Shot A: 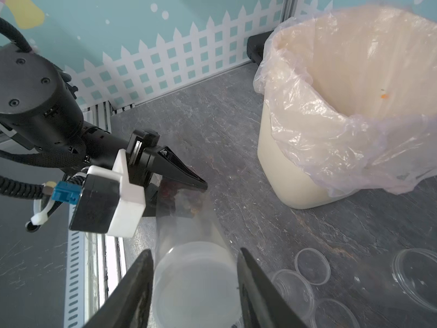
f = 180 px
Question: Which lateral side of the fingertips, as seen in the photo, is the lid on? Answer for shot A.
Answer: right

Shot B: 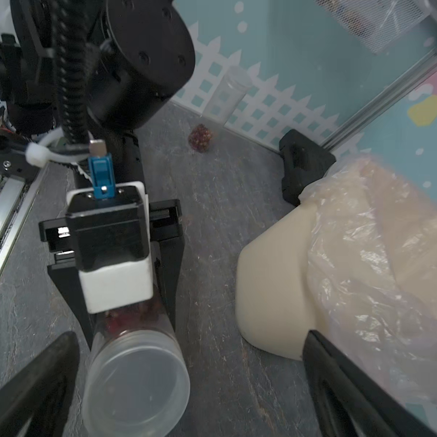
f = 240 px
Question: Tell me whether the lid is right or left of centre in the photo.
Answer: left

